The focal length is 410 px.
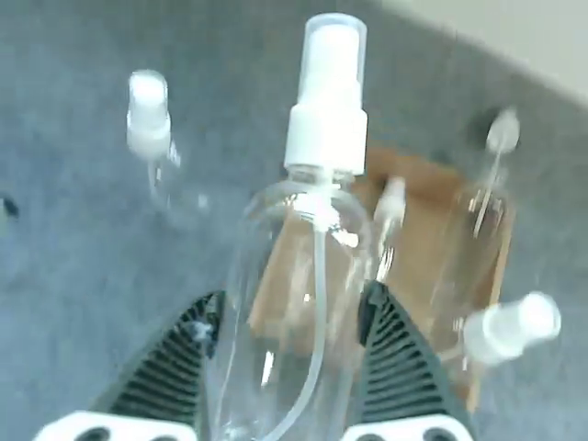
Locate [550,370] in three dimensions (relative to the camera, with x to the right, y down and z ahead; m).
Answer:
(0.180, 0.110, 0.304)

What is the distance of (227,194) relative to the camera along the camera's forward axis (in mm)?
337

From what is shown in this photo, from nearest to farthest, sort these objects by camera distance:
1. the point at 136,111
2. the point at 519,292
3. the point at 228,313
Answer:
the point at 228,313 → the point at 136,111 → the point at 519,292

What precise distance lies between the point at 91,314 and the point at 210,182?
0.433ft

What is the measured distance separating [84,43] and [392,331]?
400mm

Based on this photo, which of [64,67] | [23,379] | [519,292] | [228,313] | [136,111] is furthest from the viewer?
[64,67]

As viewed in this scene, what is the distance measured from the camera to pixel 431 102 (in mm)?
375

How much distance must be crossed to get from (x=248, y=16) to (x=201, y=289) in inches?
10.29

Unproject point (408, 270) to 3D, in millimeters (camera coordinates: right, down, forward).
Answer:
(81, 39, 324)

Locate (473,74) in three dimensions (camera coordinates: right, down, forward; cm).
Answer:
(15.6, -13.5, 38.5)

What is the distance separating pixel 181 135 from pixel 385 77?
19.0 centimetres

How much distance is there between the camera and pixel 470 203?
1.087ft

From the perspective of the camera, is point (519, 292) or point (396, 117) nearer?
point (519, 292)

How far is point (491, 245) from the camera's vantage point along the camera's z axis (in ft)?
1.041

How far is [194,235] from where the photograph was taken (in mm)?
325

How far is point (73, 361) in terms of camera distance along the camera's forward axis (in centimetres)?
29.0

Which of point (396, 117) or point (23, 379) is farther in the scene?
point (396, 117)

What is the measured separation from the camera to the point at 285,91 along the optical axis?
0.371 meters

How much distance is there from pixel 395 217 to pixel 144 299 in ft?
0.644

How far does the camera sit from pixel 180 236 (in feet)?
1.063

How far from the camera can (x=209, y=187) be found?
0.338 metres

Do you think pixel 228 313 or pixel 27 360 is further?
pixel 27 360

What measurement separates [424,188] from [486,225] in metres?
0.056
